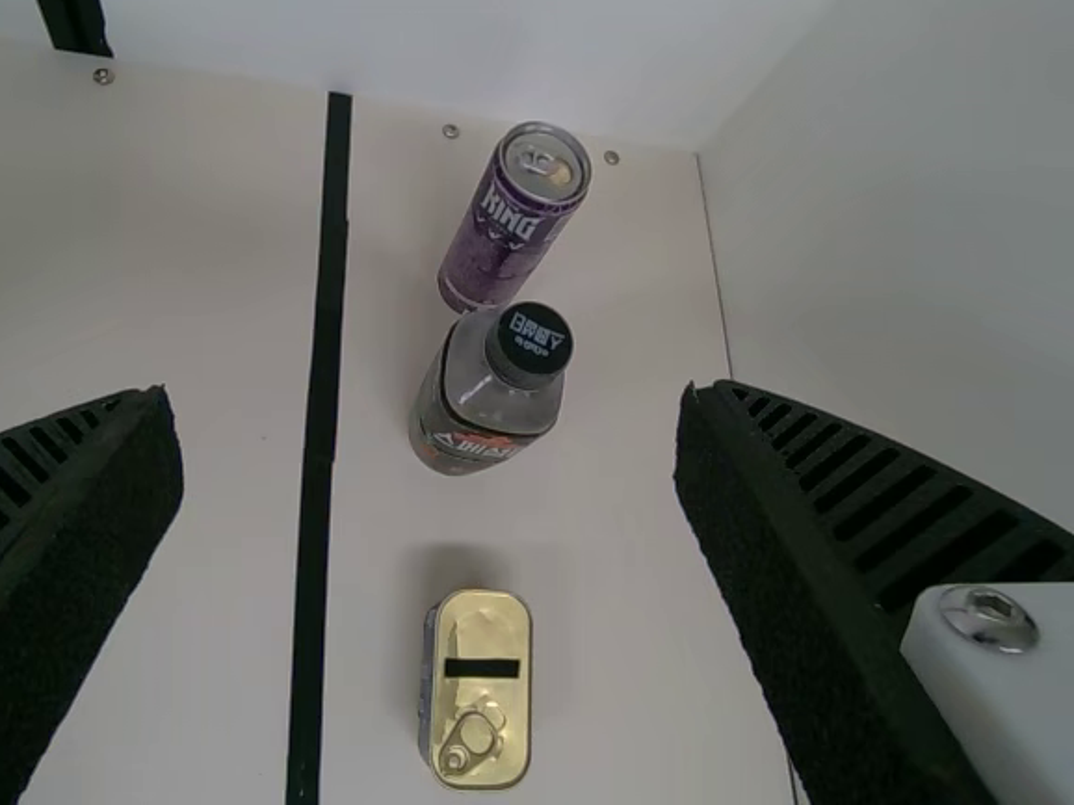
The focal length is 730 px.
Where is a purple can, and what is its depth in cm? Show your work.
Location: (536, 183)
Edge pixels: (472, 203), (553, 240)
Apparent size = √((553 - 472)² + (240 - 203)²) = 89 px
Actual size ≈ 5.3 cm
Depth = focal length × actual size / apparent size = 730 × 5.3 / 89 = 43.5 cm
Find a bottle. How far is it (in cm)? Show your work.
Location: (489, 396)
Edge pixels: (431, 365), (557, 414)
Apparent size = √((557 - 431)² + (414 - 365)²) = 135 px
Actual size ≈ 7.3 cm
Depth = focal length × actual size / apparent size = 730 × 7.3 / 135 = 39.5 cm
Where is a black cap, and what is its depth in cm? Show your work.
Location: (530, 341)
Edge pixels: (487, 345), (571, 345)
Apparent size = 571 - 487 = 84 px
Actual size ≈ 4.0 cm
Depth = focal length × actual size / apparent size = 730 × 4.0 / 84 = 34.8 cm
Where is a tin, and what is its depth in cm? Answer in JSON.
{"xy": [476, 636], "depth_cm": 40.6}
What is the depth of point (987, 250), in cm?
37.7
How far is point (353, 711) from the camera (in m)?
0.417
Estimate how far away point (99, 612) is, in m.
0.086
